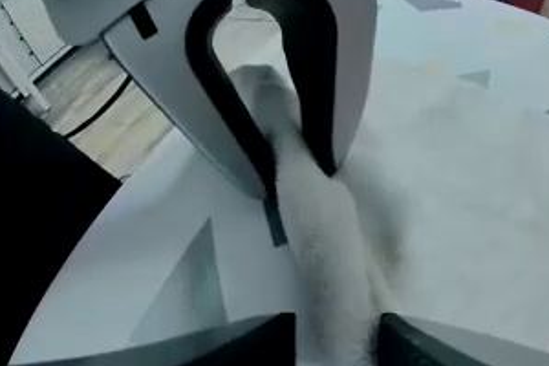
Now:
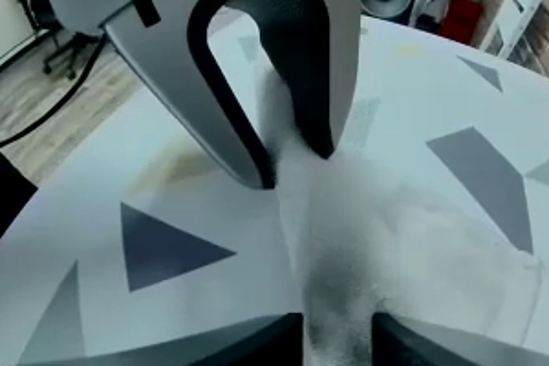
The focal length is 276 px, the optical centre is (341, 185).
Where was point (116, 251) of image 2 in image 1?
[256, 205]
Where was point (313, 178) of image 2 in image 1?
moved
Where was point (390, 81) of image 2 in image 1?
[496, 53]
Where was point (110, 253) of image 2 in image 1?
[250, 207]
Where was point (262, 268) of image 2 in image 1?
[412, 222]
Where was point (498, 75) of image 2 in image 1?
out of view
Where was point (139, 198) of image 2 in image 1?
hidden
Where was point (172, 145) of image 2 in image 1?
hidden
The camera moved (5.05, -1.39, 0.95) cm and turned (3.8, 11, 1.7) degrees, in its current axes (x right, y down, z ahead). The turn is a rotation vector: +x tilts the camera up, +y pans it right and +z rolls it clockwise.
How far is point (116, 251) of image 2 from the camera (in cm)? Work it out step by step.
Same point in image 1: (256, 205)
Lens distortion: too large to triangulate
Depth ≈ 12.6 cm
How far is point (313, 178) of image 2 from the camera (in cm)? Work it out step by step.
Same point in image 1: it moved, so can't triangulate
Depth ≈ 14.1 cm
